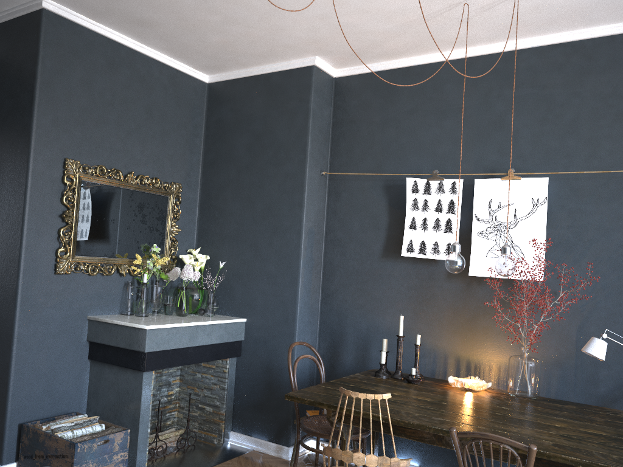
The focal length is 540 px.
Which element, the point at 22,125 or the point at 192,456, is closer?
the point at 22,125

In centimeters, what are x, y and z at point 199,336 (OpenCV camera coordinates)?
(-80, 67, 385)

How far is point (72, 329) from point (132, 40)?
2131mm

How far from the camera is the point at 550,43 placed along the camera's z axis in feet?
11.4

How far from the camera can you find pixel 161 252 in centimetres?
429

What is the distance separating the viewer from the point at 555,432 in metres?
2.48

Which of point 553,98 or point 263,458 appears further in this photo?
point 263,458

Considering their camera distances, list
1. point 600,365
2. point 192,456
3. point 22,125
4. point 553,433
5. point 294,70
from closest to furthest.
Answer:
point 553,433 → point 600,365 → point 22,125 → point 192,456 → point 294,70

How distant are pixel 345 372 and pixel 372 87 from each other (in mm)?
2198

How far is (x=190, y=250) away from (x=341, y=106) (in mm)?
1711

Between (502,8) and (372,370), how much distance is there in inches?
96.1

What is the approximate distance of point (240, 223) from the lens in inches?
172

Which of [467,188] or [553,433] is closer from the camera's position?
[553,433]

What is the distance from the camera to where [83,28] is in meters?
3.67

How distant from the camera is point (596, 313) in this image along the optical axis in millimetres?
3237

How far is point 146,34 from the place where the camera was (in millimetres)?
3867

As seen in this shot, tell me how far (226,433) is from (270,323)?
934 mm

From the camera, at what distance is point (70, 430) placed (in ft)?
10.7

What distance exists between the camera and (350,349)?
4.10m

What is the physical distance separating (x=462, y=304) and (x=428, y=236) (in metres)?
0.51

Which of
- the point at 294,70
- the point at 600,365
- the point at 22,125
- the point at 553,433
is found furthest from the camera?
the point at 294,70

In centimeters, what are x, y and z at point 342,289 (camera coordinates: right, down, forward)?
(24, 36, 417)

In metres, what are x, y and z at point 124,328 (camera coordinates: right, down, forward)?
(-1.24, 0.57, 3.56)
